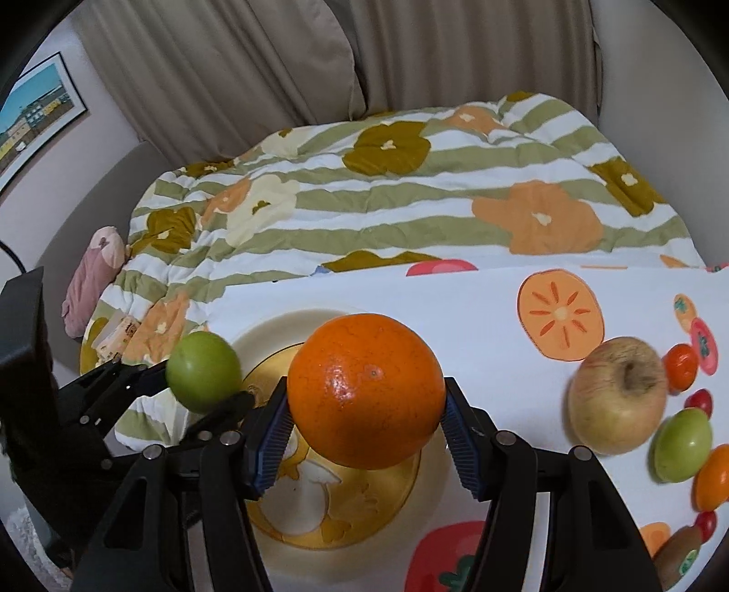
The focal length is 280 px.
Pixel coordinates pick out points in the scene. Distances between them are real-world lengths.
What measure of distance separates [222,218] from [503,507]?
904mm

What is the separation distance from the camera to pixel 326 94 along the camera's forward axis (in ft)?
2.577

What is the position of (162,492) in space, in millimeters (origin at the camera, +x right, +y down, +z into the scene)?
(-51, 46, 45)

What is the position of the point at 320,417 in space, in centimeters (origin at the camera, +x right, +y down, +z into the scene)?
(-1.5, 3.5, 8.6)

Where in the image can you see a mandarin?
(681, 367)

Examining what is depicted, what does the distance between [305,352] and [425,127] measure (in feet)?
2.497

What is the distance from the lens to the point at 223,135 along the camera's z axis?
101.1 centimetres

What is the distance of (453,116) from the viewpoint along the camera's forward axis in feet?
2.412

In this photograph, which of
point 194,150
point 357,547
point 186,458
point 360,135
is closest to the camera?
point 186,458

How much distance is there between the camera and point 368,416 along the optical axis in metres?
0.082

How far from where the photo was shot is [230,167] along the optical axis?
1.053 meters

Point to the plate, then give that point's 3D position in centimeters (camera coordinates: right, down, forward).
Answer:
[274,328], at (-7.3, 1.4, 21.5)

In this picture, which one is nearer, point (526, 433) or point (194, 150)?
point (526, 433)

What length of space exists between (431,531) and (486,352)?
5.18 inches

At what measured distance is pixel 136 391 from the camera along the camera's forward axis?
0.133m

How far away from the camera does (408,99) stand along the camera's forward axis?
2.838 ft

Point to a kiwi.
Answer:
(679, 553)

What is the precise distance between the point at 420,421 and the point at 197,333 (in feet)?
0.473

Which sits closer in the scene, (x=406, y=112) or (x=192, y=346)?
(x=192, y=346)

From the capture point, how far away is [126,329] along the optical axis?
553 mm
